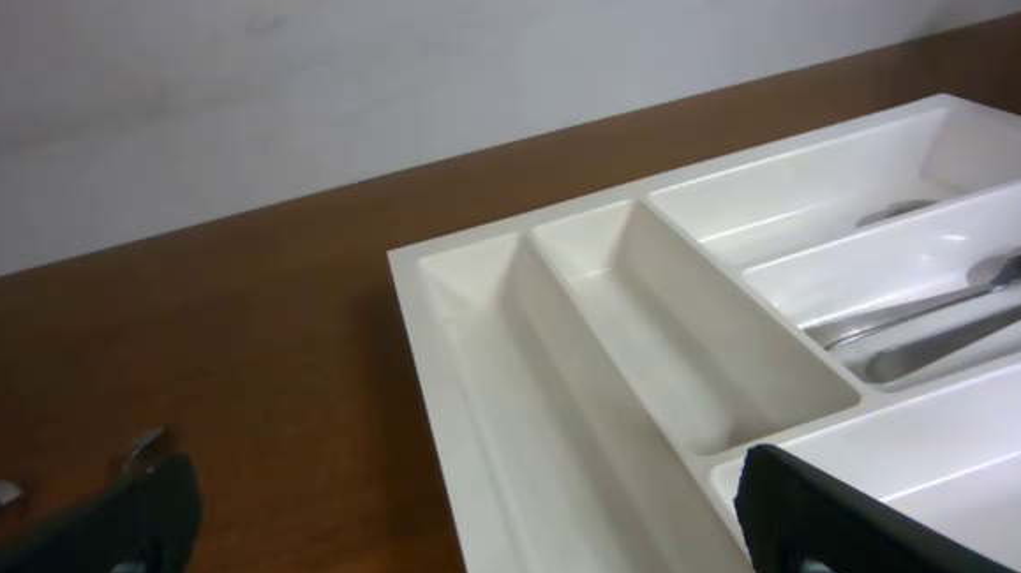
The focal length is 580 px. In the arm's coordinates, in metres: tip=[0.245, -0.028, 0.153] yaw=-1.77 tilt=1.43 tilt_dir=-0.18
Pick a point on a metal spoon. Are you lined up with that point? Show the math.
Metal spoon: at (856, 327)
Spot straight below the gripper: below the picture
Gap right in the picture ≈ 0.192 m
Gap up in the picture ≈ 0.188 m
Picture right, in the arm's axes = (cos(yaw), sin(yaw)) = (cos(-1.77), sin(-1.77)) = (-0.198, -0.980)
Picture up, in the arm's axes = (-sin(yaw), cos(yaw)) = (0.980, -0.198)
Move = gap right * picture right + gap up * picture up = 0.192 * (-0.198, -0.980) + 0.188 * (0.980, -0.198) = (0.146, -0.225) m
New position = tip + move = (0.245, -0.028) + (0.146, -0.225) = (0.391, -0.253) m
Distance to move = sqrt(0.146^2 + (-0.225)^2) = 0.268 m
Lined up (within 0.02 m)? 0.268 >= 0.02, so no
